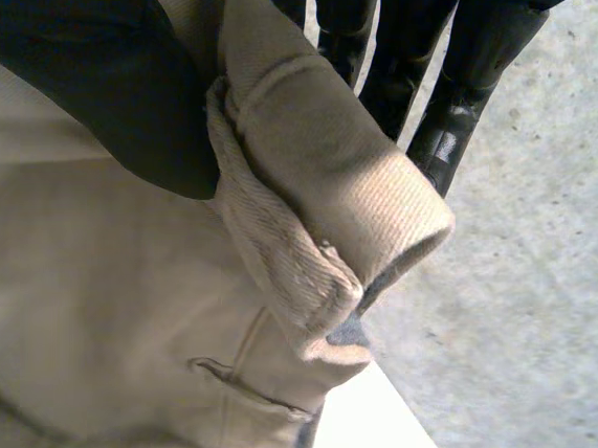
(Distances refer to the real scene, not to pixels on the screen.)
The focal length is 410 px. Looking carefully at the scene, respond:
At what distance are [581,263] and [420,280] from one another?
0.221 metres

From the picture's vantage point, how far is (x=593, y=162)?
573 millimetres

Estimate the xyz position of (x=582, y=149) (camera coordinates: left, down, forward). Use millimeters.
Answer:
(-390, -103, 576)

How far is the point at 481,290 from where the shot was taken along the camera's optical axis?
642 mm

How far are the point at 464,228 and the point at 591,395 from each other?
0.293 meters

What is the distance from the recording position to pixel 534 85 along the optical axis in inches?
23.09

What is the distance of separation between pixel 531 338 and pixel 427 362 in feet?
0.518

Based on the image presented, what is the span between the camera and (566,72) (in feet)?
1.877

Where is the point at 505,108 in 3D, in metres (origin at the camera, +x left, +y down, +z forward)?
(-0.299, -0.168, 0.603)

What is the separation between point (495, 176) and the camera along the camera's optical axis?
0.617 m

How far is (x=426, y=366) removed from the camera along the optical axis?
68.3 centimetres

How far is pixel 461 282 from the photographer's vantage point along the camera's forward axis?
2.135 feet

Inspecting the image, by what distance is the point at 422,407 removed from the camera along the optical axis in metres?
0.693

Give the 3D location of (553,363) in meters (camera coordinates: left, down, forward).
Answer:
(-0.374, 0.206, 0.618)

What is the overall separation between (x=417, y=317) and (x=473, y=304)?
8.9cm

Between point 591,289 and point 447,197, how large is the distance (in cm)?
23.1

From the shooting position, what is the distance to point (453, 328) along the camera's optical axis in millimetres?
662

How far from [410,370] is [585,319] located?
26.6 centimetres
